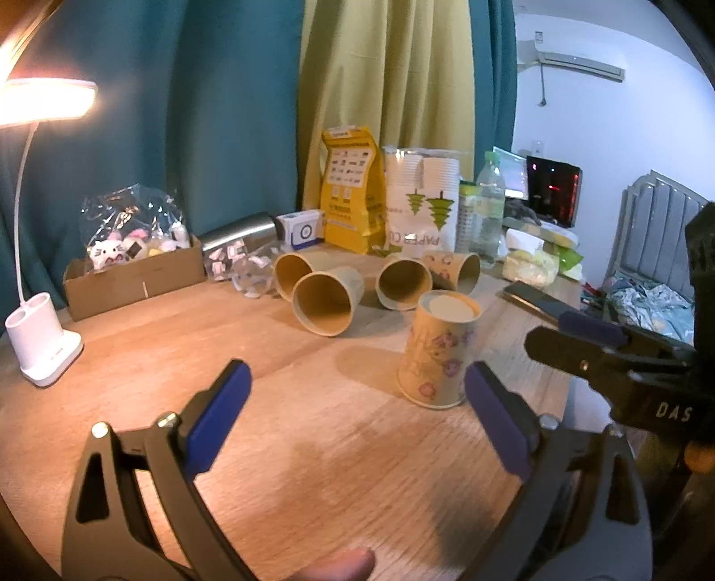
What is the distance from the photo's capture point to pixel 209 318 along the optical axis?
1.057ft

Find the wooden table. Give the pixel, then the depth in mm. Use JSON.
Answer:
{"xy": [313, 446], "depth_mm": 176}

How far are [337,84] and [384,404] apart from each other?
0.615m

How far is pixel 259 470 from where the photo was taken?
151mm

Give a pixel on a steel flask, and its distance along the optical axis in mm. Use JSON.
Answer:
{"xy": [241, 232], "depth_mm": 467}

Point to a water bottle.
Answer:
(488, 210)

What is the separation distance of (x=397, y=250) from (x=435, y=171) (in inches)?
6.79

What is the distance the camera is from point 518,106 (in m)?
1.660

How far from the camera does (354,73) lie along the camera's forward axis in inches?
20.26

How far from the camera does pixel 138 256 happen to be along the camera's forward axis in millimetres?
324

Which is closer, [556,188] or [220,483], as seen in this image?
[220,483]

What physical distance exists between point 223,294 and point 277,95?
41.5 centimetres

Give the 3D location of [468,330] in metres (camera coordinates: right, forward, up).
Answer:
(0.086, 0.192, -0.029)

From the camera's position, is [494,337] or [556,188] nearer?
[494,337]

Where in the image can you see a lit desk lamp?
(42,339)

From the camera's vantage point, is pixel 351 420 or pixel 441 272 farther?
pixel 441 272

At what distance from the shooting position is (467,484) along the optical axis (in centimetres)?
14.5

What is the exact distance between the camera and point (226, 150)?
424mm

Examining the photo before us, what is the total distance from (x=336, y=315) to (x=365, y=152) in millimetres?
357

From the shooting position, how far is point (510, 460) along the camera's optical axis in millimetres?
64

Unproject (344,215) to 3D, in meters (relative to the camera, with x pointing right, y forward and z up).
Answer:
(-0.023, 0.567, 0.162)

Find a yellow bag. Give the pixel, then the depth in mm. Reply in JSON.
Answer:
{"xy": [353, 193], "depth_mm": 533}
